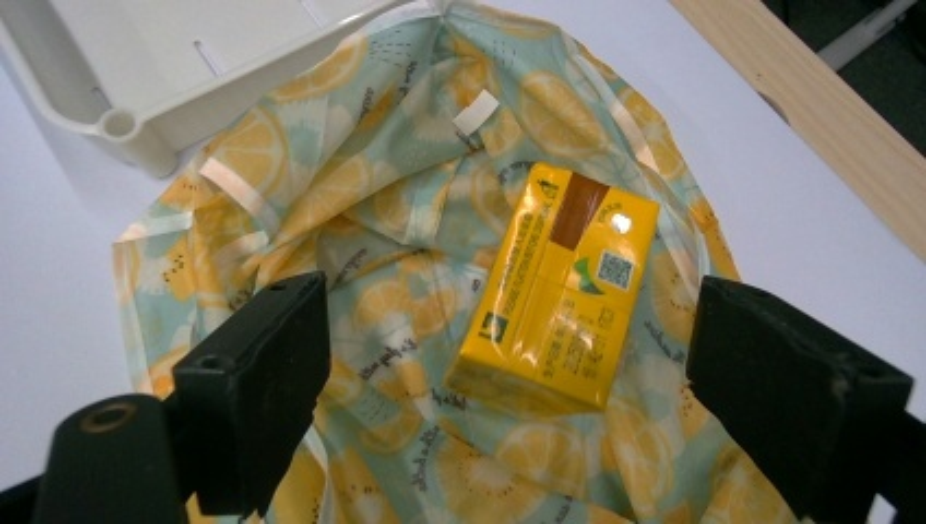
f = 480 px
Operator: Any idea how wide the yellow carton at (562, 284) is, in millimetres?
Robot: The yellow carton at (562, 284): about 39 mm.
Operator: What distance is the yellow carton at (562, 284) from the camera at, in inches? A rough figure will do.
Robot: Close to 5 in.
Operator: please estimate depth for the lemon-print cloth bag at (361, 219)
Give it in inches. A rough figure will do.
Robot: The camera is 9 in from the lemon-print cloth bag at (361, 219).
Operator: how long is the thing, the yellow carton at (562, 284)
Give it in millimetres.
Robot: I'd put the yellow carton at (562, 284) at 63 mm.
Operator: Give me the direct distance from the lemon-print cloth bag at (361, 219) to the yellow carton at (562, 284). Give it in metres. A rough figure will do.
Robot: Approximately 0.12 m.
